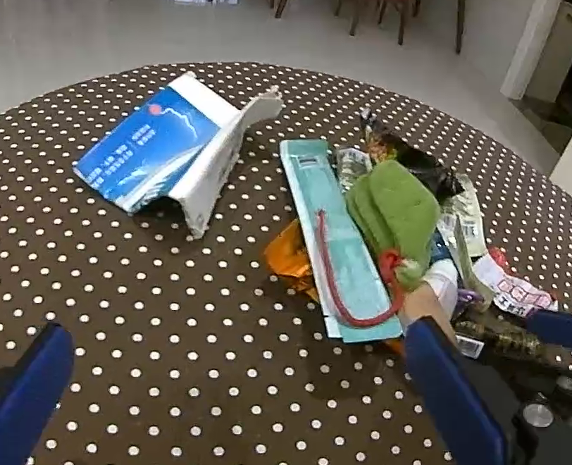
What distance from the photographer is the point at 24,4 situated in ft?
8.125

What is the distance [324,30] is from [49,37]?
6.208 ft

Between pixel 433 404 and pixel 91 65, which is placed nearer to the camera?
pixel 433 404

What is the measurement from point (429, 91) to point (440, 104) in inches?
5.74

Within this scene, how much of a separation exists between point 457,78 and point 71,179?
10.227 feet

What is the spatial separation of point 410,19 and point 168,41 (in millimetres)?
2523

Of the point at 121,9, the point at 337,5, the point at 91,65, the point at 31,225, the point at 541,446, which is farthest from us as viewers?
the point at 337,5

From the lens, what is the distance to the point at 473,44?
3100mm

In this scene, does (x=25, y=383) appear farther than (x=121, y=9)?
No

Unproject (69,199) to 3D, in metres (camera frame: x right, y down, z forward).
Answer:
(-0.148, -0.022, 0.271)

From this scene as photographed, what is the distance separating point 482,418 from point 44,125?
14.22 inches

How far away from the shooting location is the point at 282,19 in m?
2.912

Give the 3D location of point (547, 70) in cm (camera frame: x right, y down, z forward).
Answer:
(207.7, -119.7, 276.6)

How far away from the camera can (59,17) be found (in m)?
2.344

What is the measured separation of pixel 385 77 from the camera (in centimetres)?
251.6

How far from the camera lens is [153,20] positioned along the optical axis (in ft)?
8.168

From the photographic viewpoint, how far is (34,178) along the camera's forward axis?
0.277 m

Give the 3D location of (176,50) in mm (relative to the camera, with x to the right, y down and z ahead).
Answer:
(-598, -1017, 2223)

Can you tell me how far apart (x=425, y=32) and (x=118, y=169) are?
391.6 centimetres

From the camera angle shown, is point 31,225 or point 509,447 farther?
point 31,225

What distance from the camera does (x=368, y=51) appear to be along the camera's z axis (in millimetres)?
2798

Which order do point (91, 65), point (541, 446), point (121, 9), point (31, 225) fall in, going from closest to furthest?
point (541, 446) < point (31, 225) < point (91, 65) < point (121, 9)

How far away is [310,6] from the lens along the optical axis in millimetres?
3308
